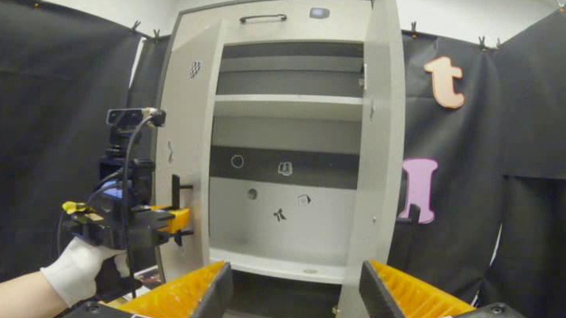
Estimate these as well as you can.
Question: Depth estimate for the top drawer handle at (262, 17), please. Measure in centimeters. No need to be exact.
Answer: 28 centimetres.

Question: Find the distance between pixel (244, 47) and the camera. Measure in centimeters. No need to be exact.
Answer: 30 centimetres.

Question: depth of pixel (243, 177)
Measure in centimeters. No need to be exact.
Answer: 46 centimetres.

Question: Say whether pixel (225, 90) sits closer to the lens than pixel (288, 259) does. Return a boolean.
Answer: False

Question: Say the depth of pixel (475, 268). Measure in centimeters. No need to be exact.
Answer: 42 centimetres.

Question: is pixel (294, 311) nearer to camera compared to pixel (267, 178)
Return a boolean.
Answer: True

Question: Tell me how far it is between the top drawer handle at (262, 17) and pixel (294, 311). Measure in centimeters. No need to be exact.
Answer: 49 centimetres.

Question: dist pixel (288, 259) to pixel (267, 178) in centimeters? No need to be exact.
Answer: 17 centimetres.

